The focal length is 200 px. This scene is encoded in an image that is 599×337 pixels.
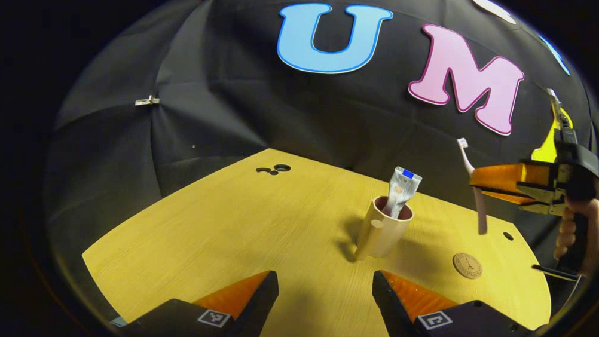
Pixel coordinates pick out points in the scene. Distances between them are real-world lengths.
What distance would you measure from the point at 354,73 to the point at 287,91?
209 mm

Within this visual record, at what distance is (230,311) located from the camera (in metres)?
0.073

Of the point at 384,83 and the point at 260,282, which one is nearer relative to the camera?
the point at 260,282

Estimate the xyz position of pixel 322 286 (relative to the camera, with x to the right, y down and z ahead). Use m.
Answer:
(0.026, 0.182, 0.214)

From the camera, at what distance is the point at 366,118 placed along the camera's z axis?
502mm

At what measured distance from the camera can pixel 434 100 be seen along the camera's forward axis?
381mm

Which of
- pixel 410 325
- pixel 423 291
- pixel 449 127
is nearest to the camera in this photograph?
pixel 410 325

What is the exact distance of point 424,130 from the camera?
43.8 cm

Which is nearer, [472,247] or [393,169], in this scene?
[472,247]

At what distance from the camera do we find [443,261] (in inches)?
9.91

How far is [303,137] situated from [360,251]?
1.526 feet

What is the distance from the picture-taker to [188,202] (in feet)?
1.177

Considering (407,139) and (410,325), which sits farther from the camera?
(407,139)

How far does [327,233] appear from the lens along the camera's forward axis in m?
0.324

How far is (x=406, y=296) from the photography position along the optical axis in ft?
0.258

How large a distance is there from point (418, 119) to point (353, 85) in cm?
20.7

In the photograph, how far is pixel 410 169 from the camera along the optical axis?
0.515m

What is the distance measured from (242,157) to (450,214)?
0.745 meters

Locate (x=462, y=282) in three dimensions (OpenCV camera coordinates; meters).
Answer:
(0.292, 0.230, 0.191)

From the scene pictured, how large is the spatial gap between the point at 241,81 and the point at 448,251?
31.68 inches

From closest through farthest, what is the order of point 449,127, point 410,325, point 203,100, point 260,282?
1. point 410,325
2. point 260,282
3. point 449,127
4. point 203,100

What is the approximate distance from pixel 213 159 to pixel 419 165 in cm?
71.4

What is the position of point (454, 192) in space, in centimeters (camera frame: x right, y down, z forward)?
(49.7, 7.1, 46.7)
